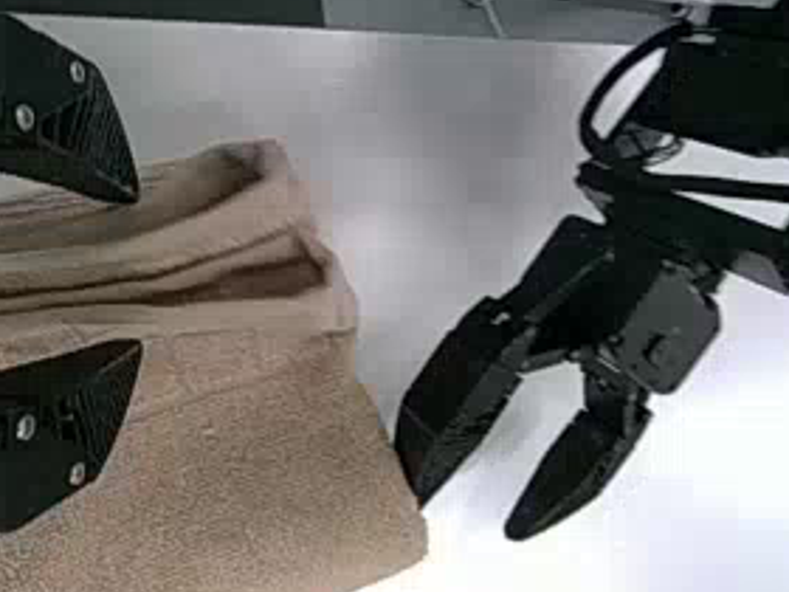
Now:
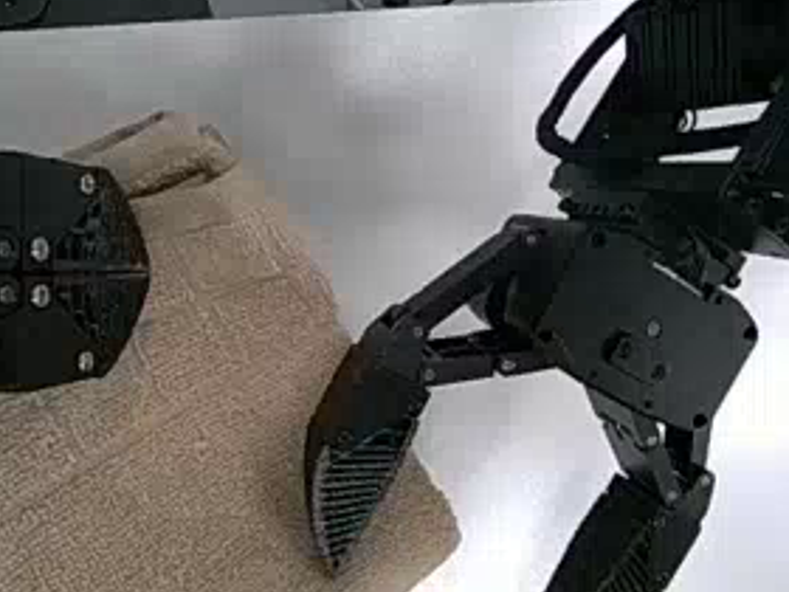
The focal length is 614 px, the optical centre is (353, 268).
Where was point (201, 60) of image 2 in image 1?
[280, 66]
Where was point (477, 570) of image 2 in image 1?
[425, 565]
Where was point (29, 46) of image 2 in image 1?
[130, 34]
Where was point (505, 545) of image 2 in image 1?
[456, 549]
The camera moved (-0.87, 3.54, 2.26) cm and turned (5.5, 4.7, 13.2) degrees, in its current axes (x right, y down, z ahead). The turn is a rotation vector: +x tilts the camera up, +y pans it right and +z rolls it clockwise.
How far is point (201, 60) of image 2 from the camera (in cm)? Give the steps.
Same point in image 1: (280, 66)
Lens distortion: small
With the camera's turn undone = (280, 66) rotated by (-5.5, -4.7, -13.2) degrees = (194, 154)
Shift in y = 154 − 60 = 94 px
Pixels from centre = 154 − 268 = -114 px
Depth = (focal length × move down − pixels from centre × move ahead) ÷ shift = (614 × 3.54 − (-114) × 2.26) ÷ 94 = (2173.56 − (-257.64)) ÷ 94 = 2431.2 ÷ 94 = 25.9 cm
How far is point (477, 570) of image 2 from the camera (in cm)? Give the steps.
Same point in image 1: (425, 565)
Lens distortion: small
With the camera's turn undone = (425, 565) rotated by (-5.5, -4.7, -13.2) degrees = (452, 617)
Shift in y = 617 − 570 = 47 px
Pixels from centre = 617 − 268 = 349 px
Depth = (focal length × move down − pixels from centre × move ahead) ÷ shift = (614 × 3.54 − 349 × 2.26) ÷ 47 = (2173.56 − 788.74) ÷ 47 = 1384.82 ÷ 47 = 29.5 cm
